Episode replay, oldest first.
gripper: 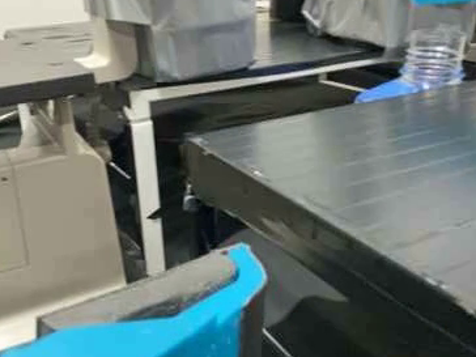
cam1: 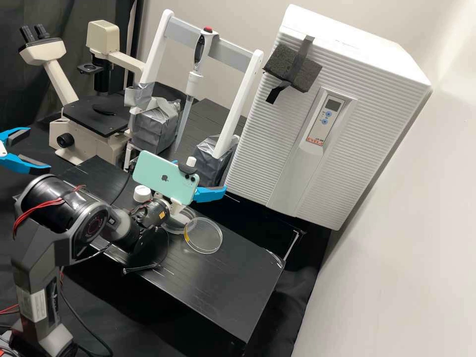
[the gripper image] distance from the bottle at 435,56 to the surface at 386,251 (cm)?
24.0 centimetres.
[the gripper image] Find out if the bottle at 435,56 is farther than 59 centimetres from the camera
No.
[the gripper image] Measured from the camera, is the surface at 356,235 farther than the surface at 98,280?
No.
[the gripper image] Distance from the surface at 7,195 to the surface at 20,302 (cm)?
7.9 centimetres.
